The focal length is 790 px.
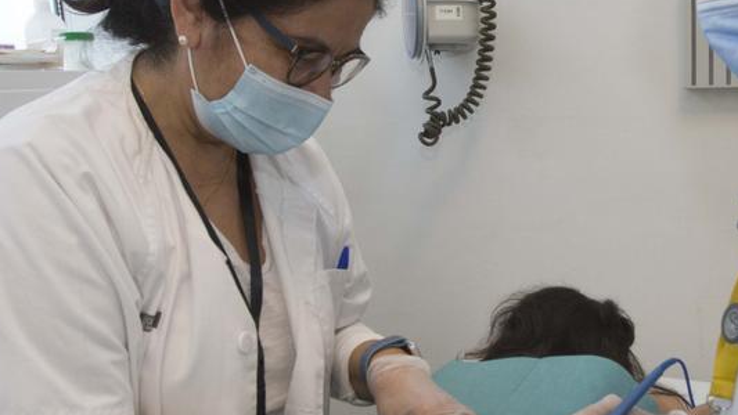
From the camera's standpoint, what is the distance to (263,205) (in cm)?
130

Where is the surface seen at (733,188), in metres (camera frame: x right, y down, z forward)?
(0.85, -0.05, 1.74)

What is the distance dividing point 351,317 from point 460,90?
30.2 inches

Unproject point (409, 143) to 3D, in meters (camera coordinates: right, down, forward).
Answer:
(0.12, -0.17, 2.16)

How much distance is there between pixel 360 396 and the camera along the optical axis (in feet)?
4.84

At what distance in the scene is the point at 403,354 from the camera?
1452 mm

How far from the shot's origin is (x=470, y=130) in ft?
6.76

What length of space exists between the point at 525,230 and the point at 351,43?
0.99 metres

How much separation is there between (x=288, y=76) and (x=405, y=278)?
1.15 metres

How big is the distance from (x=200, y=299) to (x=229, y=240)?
0.14 m

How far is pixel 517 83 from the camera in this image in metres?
1.98

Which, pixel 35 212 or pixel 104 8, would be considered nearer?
pixel 35 212

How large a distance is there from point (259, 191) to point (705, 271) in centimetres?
110

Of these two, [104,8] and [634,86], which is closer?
[104,8]

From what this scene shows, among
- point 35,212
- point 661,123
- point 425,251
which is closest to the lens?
point 35,212

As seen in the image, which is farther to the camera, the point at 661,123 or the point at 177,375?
the point at 661,123

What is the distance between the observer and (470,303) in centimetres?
214

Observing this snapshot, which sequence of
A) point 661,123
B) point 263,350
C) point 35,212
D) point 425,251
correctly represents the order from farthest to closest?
point 425,251, point 661,123, point 263,350, point 35,212

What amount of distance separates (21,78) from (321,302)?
1.08 metres

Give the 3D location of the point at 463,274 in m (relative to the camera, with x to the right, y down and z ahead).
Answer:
(0.26, 0.18, 2.14)

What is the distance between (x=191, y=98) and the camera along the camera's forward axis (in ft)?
3.93

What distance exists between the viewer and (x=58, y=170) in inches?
41.4

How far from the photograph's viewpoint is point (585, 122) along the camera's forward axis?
1906 millimetres
